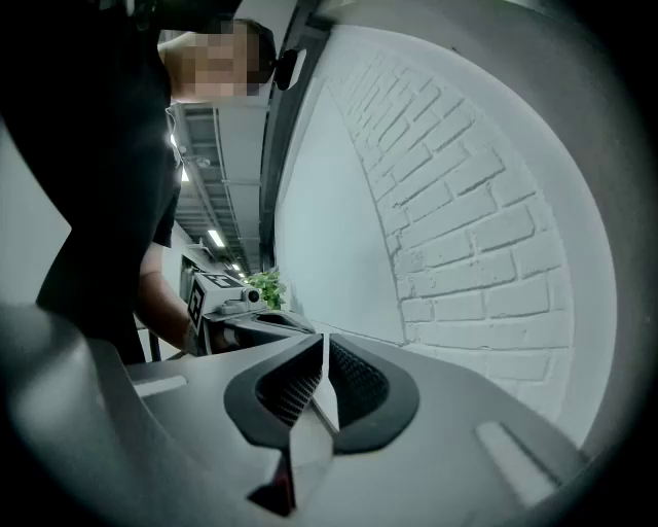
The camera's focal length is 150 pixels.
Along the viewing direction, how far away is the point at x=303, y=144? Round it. Approximately 112 cm.
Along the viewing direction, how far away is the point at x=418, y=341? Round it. Approximately 36 cm.
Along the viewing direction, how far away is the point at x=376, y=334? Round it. Approximately 50 cm.
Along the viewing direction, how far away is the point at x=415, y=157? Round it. Approximately 34 cm.
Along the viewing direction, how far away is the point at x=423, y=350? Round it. Approximately 34 cm.
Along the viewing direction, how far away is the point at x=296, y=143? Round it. Approximately 117 cm.
